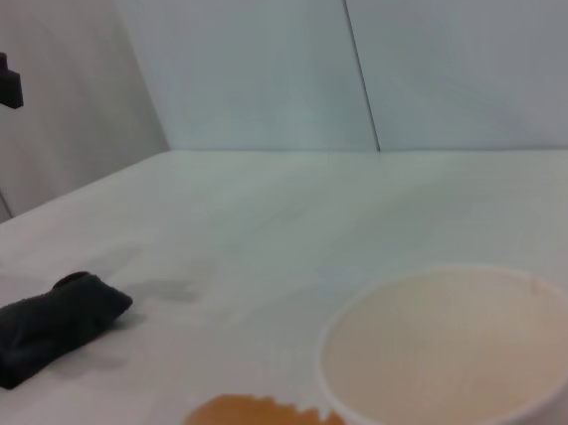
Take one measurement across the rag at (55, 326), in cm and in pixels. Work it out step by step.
Actual span ≈ 4.1 cm
Edges: (37, 296), (71, 351)
Span in pixels = √((71 - 37)² + (351 - 296)²) = 65 px
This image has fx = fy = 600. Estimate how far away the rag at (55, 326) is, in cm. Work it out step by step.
Distance = focal length · actual span / span in pixels = 600 · 4.1 / 65 = 37.8 cm
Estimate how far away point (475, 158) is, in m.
0.52
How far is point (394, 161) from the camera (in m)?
0.57
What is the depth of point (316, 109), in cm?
64.1
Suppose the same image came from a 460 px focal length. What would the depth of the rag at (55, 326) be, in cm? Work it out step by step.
Distance = focal length · actual span / span in pixels = 460 · 4.1 / 65 = 29.0 cm
